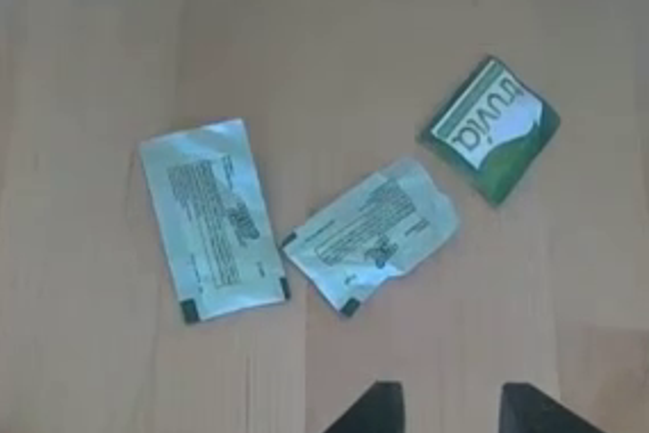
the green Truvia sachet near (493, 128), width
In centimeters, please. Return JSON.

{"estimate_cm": 4.0}

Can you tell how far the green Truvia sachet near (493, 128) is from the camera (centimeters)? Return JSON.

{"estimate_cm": 28.0}

